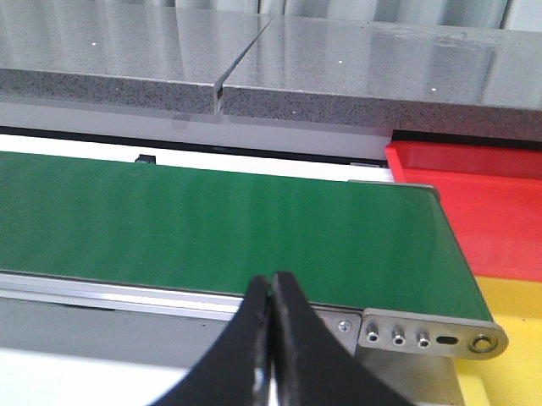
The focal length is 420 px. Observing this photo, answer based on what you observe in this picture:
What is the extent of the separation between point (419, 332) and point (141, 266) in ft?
0.560

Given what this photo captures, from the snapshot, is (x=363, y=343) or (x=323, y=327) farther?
(x=363, y=343)

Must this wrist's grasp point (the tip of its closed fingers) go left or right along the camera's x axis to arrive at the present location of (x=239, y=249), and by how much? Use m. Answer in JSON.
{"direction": "left", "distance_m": 0.023}

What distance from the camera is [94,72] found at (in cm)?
53.0

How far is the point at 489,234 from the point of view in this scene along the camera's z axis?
0.426 metres

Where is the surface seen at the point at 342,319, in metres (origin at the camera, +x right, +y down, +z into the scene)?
(0.043, 0.073, 0.241)

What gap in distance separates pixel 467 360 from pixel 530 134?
1.124 ft

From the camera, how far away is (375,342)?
0.786ft

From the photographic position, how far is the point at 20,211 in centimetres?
30.8

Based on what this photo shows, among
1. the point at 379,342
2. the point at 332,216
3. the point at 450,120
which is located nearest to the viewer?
the point at 379,342

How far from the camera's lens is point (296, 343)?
0.079m

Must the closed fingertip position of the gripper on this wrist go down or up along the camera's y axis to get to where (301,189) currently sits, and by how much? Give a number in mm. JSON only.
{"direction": "up", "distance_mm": 35}

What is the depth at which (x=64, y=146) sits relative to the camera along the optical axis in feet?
1.842

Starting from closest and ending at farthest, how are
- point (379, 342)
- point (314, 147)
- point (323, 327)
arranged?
point (323, 327) < point (379, 342) < point (314, 147)

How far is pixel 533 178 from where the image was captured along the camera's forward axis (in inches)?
20.67

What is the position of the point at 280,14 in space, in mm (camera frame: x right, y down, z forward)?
(30, -433, 1016)

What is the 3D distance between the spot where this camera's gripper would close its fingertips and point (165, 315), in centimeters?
15.9

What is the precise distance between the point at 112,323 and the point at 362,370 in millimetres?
232

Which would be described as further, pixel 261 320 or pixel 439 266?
pixel 439 266

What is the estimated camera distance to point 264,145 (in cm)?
55.7

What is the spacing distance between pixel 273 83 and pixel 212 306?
0.343 metres

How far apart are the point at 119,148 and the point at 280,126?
21.9 cm

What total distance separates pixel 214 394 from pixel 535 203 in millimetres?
524

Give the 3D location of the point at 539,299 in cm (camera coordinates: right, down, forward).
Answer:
(20.9, 8.2, 32.4)

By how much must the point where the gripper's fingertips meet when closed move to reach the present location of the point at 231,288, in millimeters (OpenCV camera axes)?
(-25, 25, 134)

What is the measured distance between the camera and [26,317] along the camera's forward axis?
27.1 centimetres
